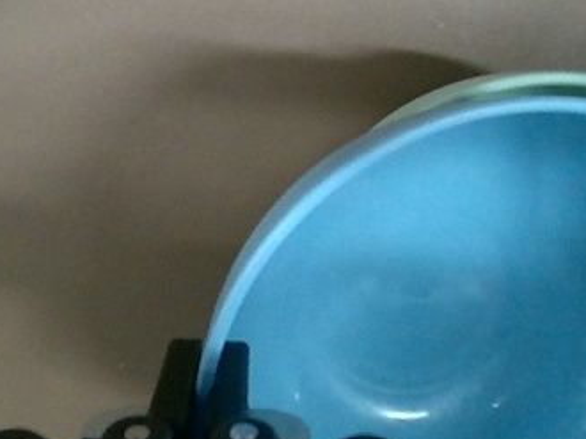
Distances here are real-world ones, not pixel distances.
Operator: Any idea how far the spot at pixel (x=130, y=226) is from the spot at pixel (x=471, y=290)? Answer in a sentence.
Robot: A string stretched from the spot at pixel (x=130, y=226) to the spot at pixel (x=471, y=290) would measure 4.3 inches.
Operator: Give me the range from the camera to the spot at pixel (x=416, y=406). Answer in a sentence.
Robot: Seen from the camera, the spot at pixel (x=416, y=406) lies at a depth of 7.9 inches.
Operator: which of the spot at pixel (x=471, y=290) and the spot at pixel (x=398, y=98) does the camera see from farther away
Answer in a sentence.
Robot: Between the spot at pixel (x=471, y=290) and the spot at pixel (x=398, y=98), the greater distance from the camera belongs to the spot at pixel (x=398, y=98).
Operator: What's the additional depth of the spot at pixel (x=446, y=48) compared with the spot at pixel (x=331, y=283)? Answer in a sentence.
Robot: Seen from the camera, the spot at pixel (x=446, y=48) lies further off than the spot at pixel (x=331, y=283) by about 1.5 inches.
Operator: Report the depth value at the spot at pixel (x=130, y=226). Answer in a sentence.
Robot: In camera coordinates, the spot at pixel (x=130, y=226) has a depth of 9.0 inches.
Operator: What is the distance between the camera and the spot at pixel (x=384, y=34)? Answer in a sentence.
Robot: The estimated depth of the spot at pixel (x=384, y=34) from the camera is 8.5 inches.
